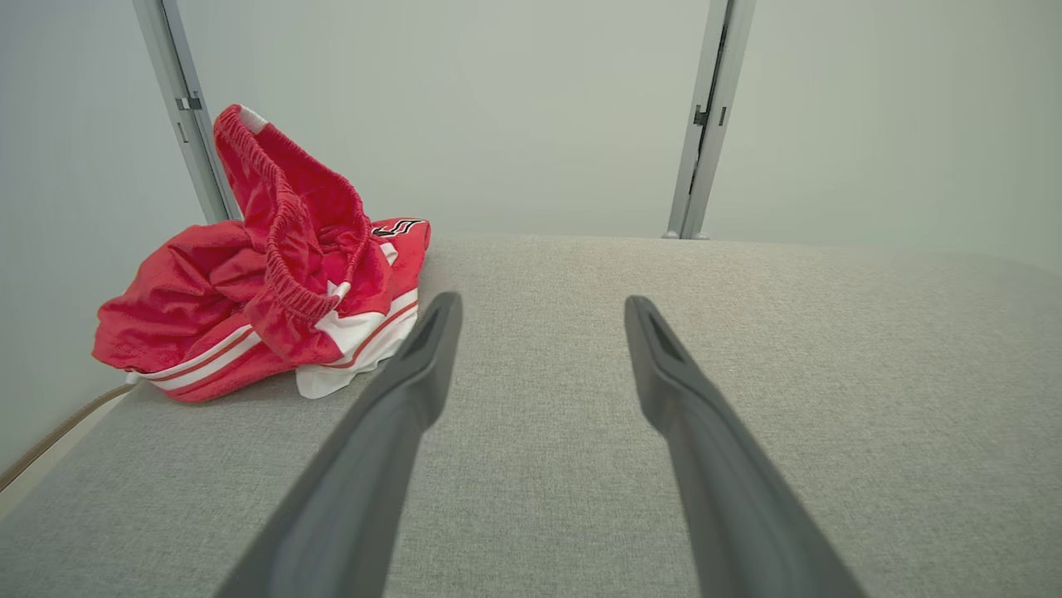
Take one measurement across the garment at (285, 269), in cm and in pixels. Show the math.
True span: about 19.2 cm
Endpoints: (205, 400), (342, 178)
Span in pixels = sqrt((342 - 205)^2 + (400 - 178)^2) = 261 px
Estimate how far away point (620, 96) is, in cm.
76.7
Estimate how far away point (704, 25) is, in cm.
70.5
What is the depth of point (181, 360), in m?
0.289
